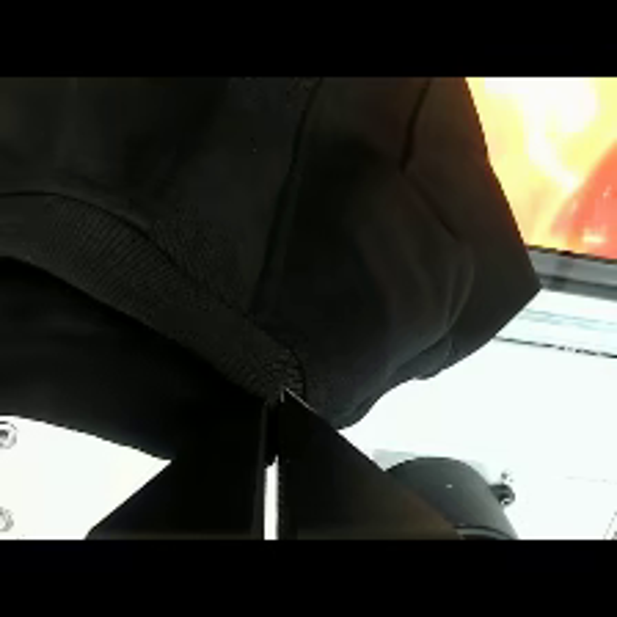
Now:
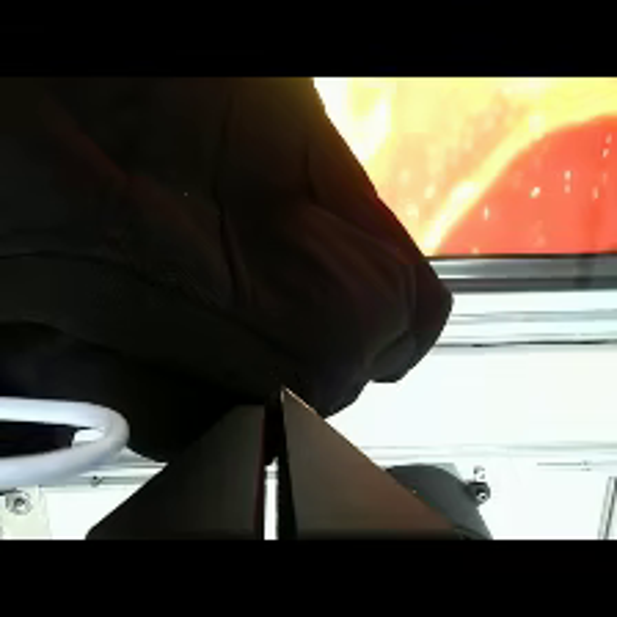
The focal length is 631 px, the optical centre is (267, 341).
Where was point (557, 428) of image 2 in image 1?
[594, 443]
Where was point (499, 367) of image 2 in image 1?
[555, 371]
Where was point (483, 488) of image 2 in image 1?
[507, 493]
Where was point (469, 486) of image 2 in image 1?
[494, 489]
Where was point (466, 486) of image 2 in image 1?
[492, 488]
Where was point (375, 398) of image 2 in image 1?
[421, 382]
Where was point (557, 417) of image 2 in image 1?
[597, 432]
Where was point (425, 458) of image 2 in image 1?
[455, 454]
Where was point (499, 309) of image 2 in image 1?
[572, 311]
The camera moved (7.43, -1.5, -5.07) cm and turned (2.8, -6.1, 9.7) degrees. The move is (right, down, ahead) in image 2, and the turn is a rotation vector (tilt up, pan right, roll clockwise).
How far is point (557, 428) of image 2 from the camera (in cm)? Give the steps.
Same point in image 1: (594, 443)
Lens distortion: small
With the camera's turn undone = (594, 443) rotated by (-2.8, 6.1, -9.7) degrees = (704, 416)
Parallax in x = 704 − 557 = 147 px
Pixels from centre = 704 − 267 = 437 px
Depth = (focal length × move right − pixels from centre × move ahead) ÷ parallax = (631 × 7.43 − 437 × (-5.07)) ÷ 147 = (4688.33 − (-2215.59)) ÷ 147 = 6903.92 ÷ 147 = 47.0 cm
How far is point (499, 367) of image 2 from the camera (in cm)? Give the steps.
Same point in image 1: (555, 371)
Lens distortion: small
With the camera's turn undone = (555, 371) rotated by (-2.8, 6.1, -9.7) degrees = (645, 347)
Parallax in x = 645 − 499 = 146 px
Pixels from centre = 645 − 267 = 378 px
Depth = (focal length × move right − pixels from centre × move ahead) ÷ parallax = (631 × 7.43 − 378 × (-5.07)) ÷ 146 = (4688.33 − (-1916.46)) ÷ 146 = 6604.79 ÷ 146 = 45.2 cm
